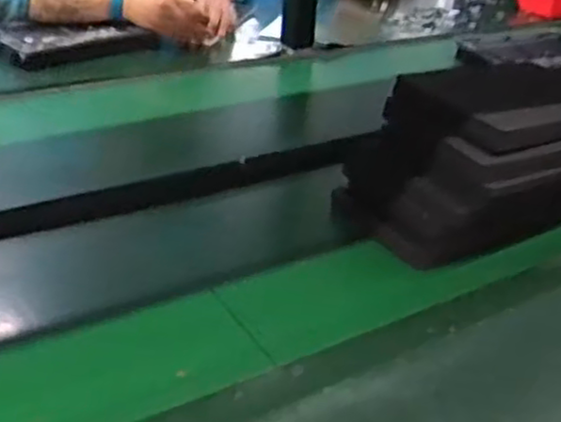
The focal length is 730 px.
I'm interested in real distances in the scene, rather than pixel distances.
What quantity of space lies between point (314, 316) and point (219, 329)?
3.52 inches

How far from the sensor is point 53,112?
105.7cm

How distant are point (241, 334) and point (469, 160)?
28.2cm

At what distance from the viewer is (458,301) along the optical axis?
2.293ft

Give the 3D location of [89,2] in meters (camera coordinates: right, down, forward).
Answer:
(-0.310, -0.338, 1.226)

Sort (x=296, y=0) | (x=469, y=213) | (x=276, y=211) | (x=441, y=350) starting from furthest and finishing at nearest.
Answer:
(x=296, y=0)
(x=276, y=211)
(x=469, y=213)
(x=441, y=350)

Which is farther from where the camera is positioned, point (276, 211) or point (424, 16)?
point (424, 16)

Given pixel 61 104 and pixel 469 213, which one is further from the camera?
pixel 61 104

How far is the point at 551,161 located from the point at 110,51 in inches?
29.79

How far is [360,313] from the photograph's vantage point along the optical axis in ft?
2.217

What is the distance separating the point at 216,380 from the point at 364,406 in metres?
0.125

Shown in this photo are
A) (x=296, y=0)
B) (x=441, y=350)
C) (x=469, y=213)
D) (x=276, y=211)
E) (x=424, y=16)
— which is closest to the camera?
(x=441, y=350)

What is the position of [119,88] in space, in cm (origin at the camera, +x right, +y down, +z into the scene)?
(-24.9, -18.8, 115.0)

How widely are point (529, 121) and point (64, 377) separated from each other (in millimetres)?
493

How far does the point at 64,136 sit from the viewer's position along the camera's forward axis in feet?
3.386

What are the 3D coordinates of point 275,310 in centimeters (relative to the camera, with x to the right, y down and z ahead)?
(-0.5, 9.4, 67.9)

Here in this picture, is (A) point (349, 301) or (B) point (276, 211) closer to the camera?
(A) point (349, 301)

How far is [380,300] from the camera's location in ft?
2.280

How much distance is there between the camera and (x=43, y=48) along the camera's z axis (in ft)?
3.721

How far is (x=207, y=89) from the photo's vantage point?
1.204 m

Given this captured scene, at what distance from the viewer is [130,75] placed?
1.195 meters

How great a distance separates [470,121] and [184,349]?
0.351 metres

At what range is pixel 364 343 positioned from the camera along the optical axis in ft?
2.105
